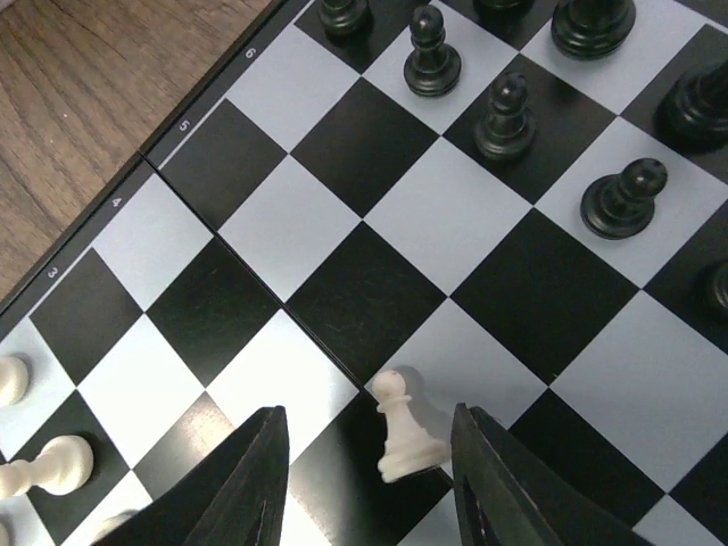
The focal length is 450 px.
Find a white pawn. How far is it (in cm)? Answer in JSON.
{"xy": [413, 452], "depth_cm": 9.8}
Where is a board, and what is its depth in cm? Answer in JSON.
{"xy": [312, 232], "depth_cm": 12.6}
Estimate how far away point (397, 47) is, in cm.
13.0
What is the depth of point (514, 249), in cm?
11.2
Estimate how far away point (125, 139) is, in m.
0.17
